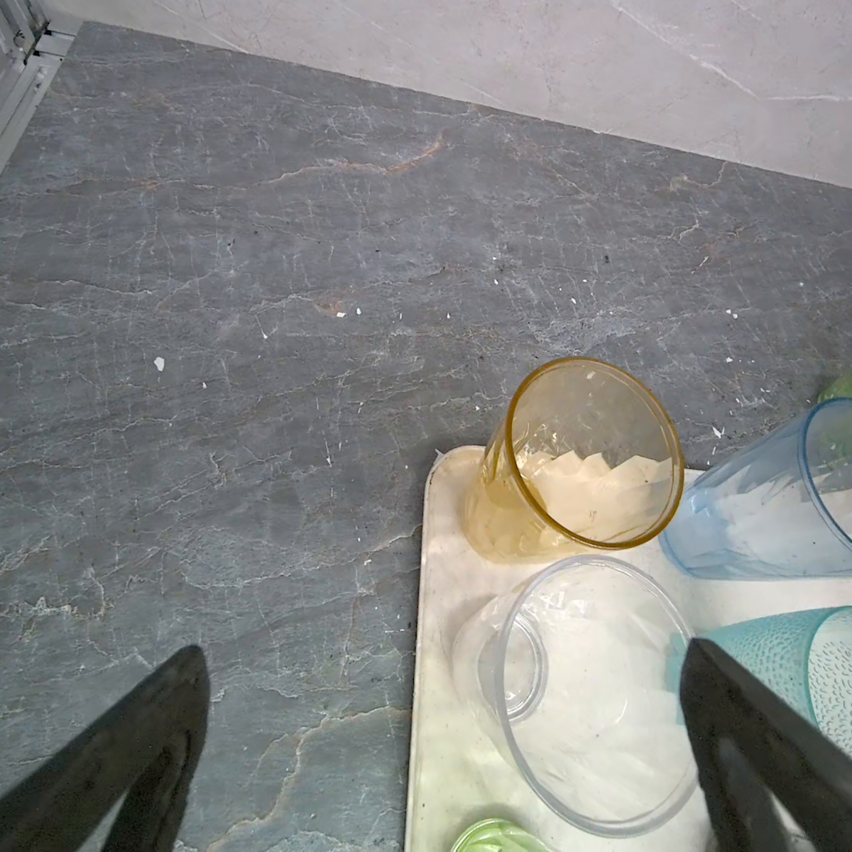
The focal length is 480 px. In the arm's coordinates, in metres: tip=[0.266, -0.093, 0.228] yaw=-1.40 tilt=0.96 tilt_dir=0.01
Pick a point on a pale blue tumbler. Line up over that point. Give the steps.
Pale blue tumbler: pixel (777, 510)
Going straight down, the gripper lands at: (369, 674)
Error right in the image ~ 0.196 m
Error up in the image ~ 0.069 m
Image right, in the arm's axes = (cos(yaw), sin(yaw)) = (cos(-1.40), sin(-1.40)) = (0.170, -0.985)
Image up, in the arm's axes = (-sin(yaw), cos(yaw)) = (0.985, 0.170)
Move = error right * image right + error up * image up = 0.196 * (0.170, -0.985) + 0.069 * (0.985, 0.170) = (0.101, -0.181) m
Goal = tip + move = (0.266, -0.093) + (0.101, -0.181) = (0.367, -0.274) m
Length of the move = sqrt(0.101**2 + (-0.181)**2) = 0.207 m
Lined up already (within 0.02 m)? 0.207 >= 0.02, so no
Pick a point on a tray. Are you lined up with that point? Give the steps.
Tray: pixel (464, 782)
Going straight down, the gripper lands at: (369, 674)
Error right in the image ~ 0.057 m
Error up in the image ~ -0.051 m
Image right, in the arm's axes = (cos(yaw), sin(yaw)) = (cos(-1.40), sin(-1.40)) = (0.170, -0.985)
Image up, in the arm's axes = (-sin(yaw), cos(yaw)) = (0.985, 0.170)
Move = error right * image right + error up * image up = 0.057 * (0.170, -0.985) + (-0.051) * (0.985, 0.170) = (-0.041, -0.065) m
Goal = tip + move = (0.266, -0.093) + (-0.041, -0.065) = (0.225, -0.158) m
Length of the move = sqrt((-0.041)**2 + (-0.065)**2) = 0.077 m
Lined up (within 0.02 m)? 0.077 >= 0.02, so no
